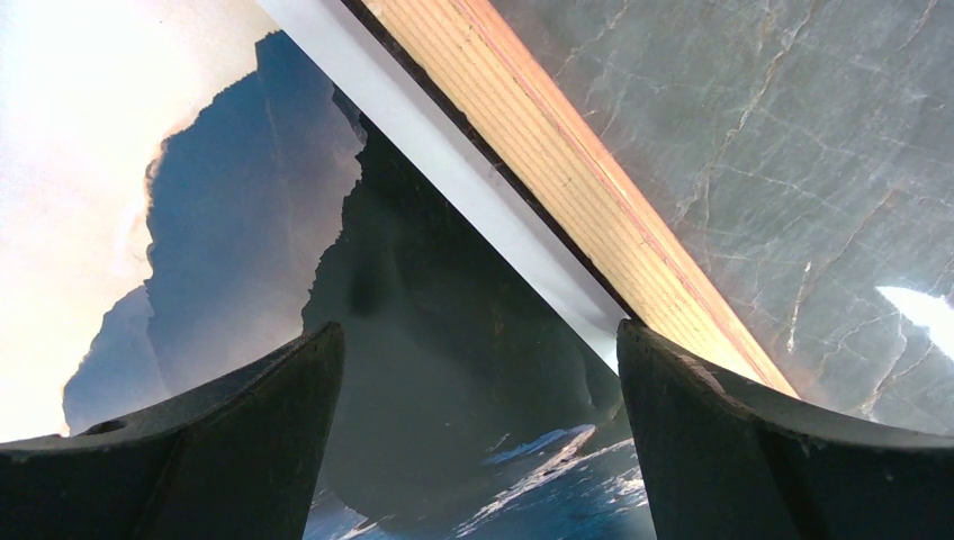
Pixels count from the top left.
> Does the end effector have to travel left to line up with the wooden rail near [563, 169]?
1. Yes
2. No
2
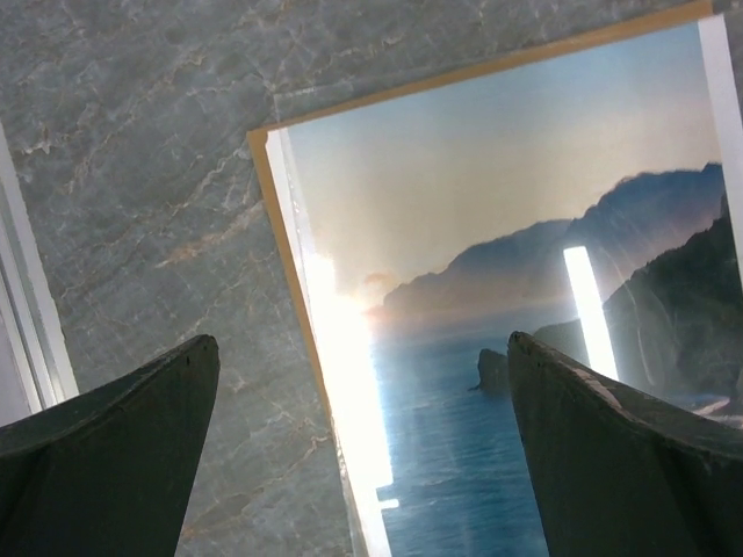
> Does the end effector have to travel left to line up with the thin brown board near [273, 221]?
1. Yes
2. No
1
